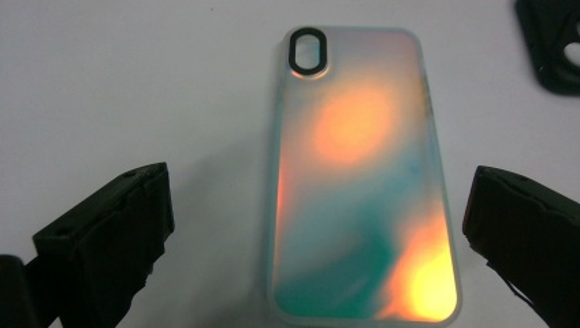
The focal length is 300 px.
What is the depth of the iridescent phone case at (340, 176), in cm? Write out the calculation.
True size ~ 8.3 cm
Endpoints: (267, 176), (443, 176)
Size in the image = 443 - 267 = 176 px
Depth = focal length * true size / size in the image = 300 * 8.3 / 176 = 14.1 cm
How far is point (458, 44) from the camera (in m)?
0.172
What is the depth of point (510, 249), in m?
0.074
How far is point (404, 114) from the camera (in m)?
0.150
